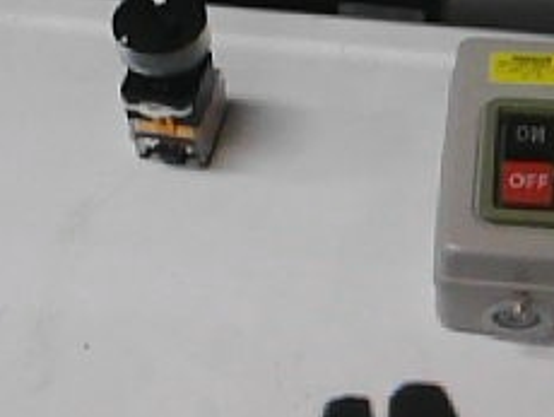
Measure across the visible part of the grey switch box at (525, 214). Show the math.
Real span: about 10.7 cm
Endpoints: (518, 338), (535, 45)
Apparent span = sqrt((535 - 518)^2 + (338 - 45)^2) = 293 px
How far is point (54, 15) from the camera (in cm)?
52.4
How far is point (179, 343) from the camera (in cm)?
41.7
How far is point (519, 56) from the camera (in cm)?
43.5
